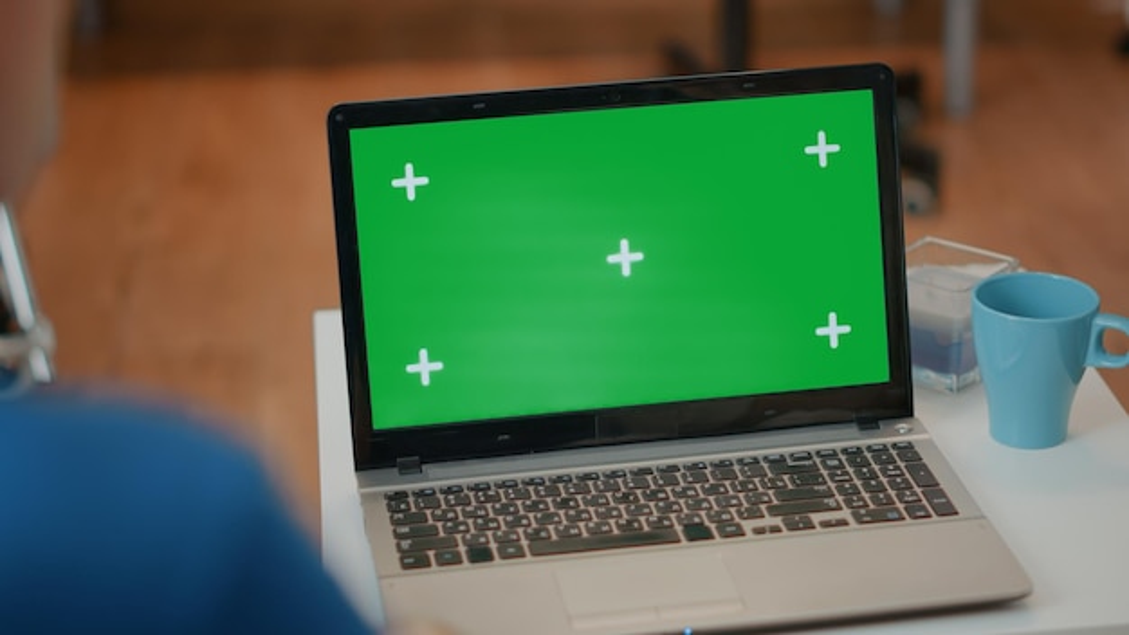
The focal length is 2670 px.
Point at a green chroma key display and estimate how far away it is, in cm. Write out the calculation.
Location: (621, 257)
Endpoints: (361, 282), (881, 231)
Span in pixels = √((881 − 361)² + (282 − 231)²) = 522 px
Real span ≈ 34.3 cm
Depth = focal length × real span / span in pixels = 2670 × 34.3 / 522 = 175.4 cm
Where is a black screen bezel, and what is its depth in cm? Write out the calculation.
Location: (637, 415)
Endpoints: (345, 307), (902, 248)
Span in pixels = √((902 − 345)² + (307 − 248)²) = 560 px
Real span ≈ 36.7 cm
Depth = focal length × real span / span in pixels = 2670 × 36.7 / 560 = 175.0 cm
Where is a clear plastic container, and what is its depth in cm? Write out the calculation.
Location: (945, 309)
Endpoints: (938, 388), (953, 242)
Span in pixels = √((953 − 938)² + (388 − 242)²) = 147 px
Real span ≈ 10.2 cm
Depth = focal length × real span / span in pixels = 2670 × 10.2 / 147 = 185.3 cm
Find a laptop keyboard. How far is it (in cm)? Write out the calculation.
Location: (666, 502)
Endpoints: (395, 529), (936, 480)
Span in pixels = √((936 − 395)² + (529 − 480)²) = 543 px
Real span ≈ 34.2 cm
Depth = focal length × real span / span in pixels = 2670 × 34.2 / 543 = 168.2 cm
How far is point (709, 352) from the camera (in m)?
1.762
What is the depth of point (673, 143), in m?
1.755
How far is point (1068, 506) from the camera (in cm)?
169.7
